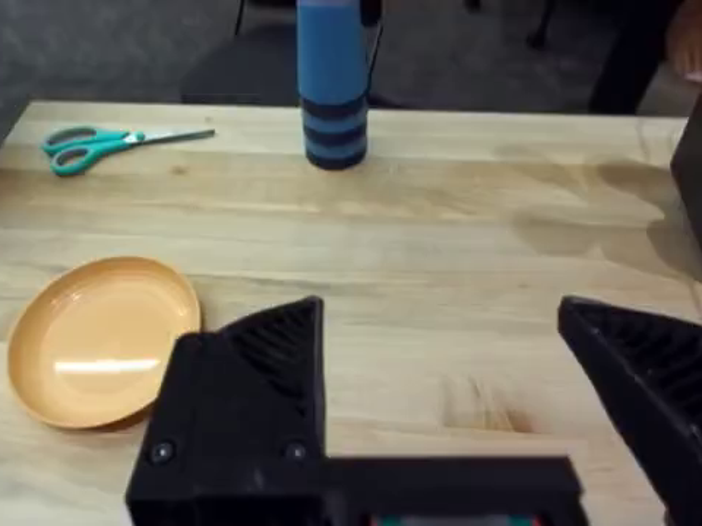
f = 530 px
Query: Does the blue cylinder @ (331, 88) sit beyond the 400 mm mark from the camera? Write 1 for yes and 0 for no.
Result: 1
Query: Between point (600, 111) and the plate @ (103, 344), what's closest to the camera? Answer in a sentence.
Result: Pretty sure it's the plate @ (103, 344).
Query: How much distance lies between the plate @ (103, 344) and point (48, 22), point to point? Tell me briefly.
Result: About 2626 mm.
Query: Quick one: depth of point (664, 85)? Answer in a sentence.
Result: It's roughly 1975 mm from the lens.
Query: point (180, 149) further than 1000 mm from cam
Write 1 for yes and 0 for no.
Result: 0
